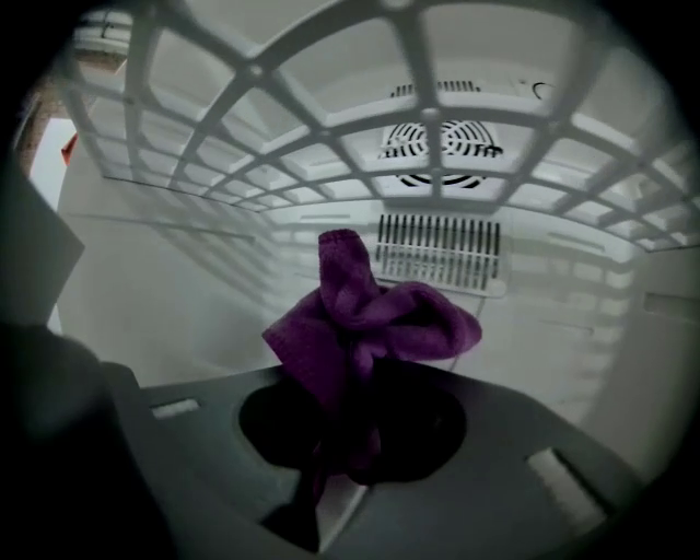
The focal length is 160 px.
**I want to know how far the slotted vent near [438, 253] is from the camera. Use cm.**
11cm.

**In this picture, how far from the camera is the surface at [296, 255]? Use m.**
0.16m.

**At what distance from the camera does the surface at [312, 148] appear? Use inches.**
6in.

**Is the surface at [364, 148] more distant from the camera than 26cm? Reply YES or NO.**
NO.

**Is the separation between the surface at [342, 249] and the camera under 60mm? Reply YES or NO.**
NO.

